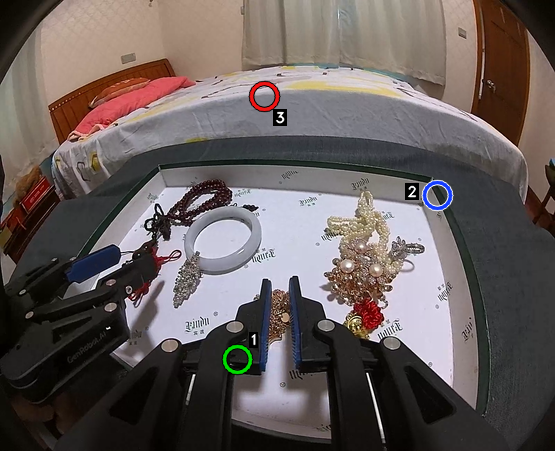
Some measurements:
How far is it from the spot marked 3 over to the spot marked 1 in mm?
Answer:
about 432 millimeters
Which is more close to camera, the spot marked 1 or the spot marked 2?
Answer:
the spot marked 1
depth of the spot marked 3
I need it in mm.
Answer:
about 360 millimeters
